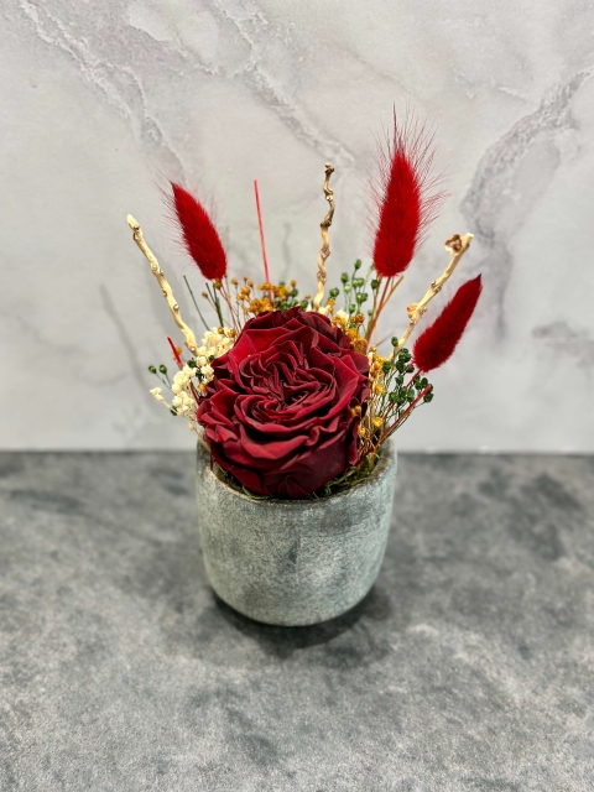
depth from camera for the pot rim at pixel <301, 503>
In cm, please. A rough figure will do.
42
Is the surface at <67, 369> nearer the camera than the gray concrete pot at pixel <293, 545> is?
No
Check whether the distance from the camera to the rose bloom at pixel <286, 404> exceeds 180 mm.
Yes
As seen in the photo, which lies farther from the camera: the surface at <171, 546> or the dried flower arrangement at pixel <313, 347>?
surface at <171, 546>
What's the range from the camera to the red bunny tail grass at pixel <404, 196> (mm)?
417
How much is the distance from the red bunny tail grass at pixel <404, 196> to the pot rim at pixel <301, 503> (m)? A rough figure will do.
0.13
